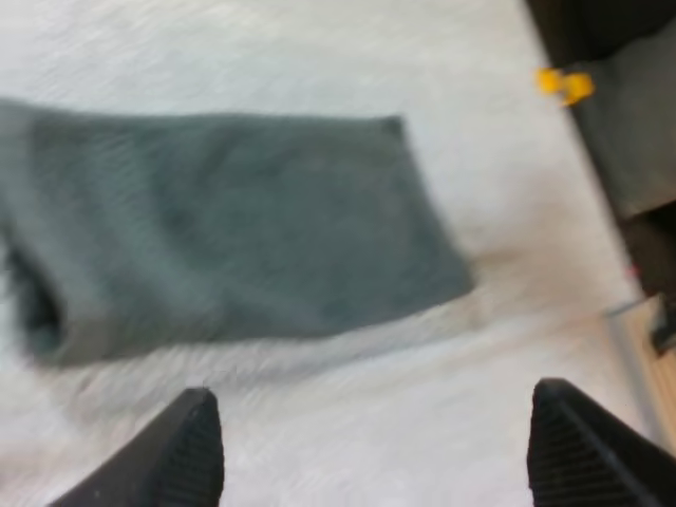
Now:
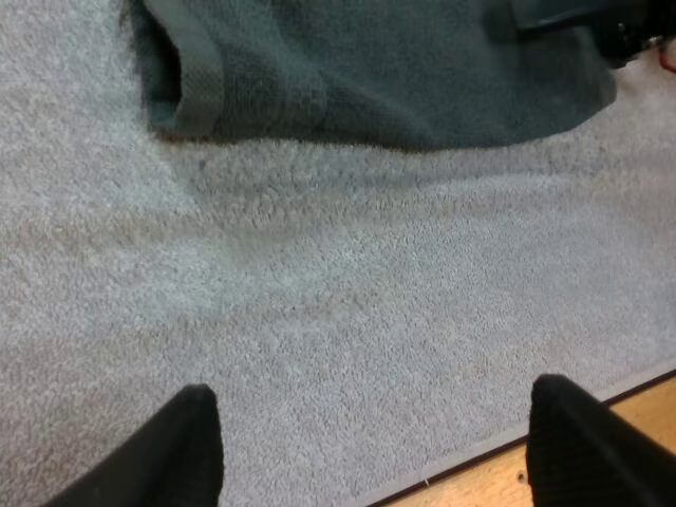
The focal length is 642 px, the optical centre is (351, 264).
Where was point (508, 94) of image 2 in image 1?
[391, 269]
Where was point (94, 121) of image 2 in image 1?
out of view
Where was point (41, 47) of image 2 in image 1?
out of view
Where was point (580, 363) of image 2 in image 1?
out of view
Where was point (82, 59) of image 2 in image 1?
out of view
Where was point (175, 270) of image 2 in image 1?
out of view
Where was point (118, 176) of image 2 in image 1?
out of view
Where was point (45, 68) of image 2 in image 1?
out of view
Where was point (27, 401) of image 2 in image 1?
out of view
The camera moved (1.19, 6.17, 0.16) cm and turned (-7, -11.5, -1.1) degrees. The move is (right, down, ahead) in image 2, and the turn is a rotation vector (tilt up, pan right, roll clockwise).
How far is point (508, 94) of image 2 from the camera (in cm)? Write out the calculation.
Same point in image 1: (391, 269)
Lens distortion: small
With the camera's turn undone = (391, 269) rotated by (7, 11.5, 1.1) degrees = (525, 191)
Disparity in y = 191 - 94 = 97 px
Pixels from centre = 191 - 264 = -73 px
Depth = (focal length × move down - pixels from centre × move ahead) / disparity = (642 × 6.17 - (-73) × 0.16) / 97 = (3961.14 - (-11.68)) / 97 = 3972.82 / 97 = 41.0 cm
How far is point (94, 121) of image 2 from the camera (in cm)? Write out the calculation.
Same point in image 1: out of view, so can't triangulate
Depth ≈ 28.3 cm
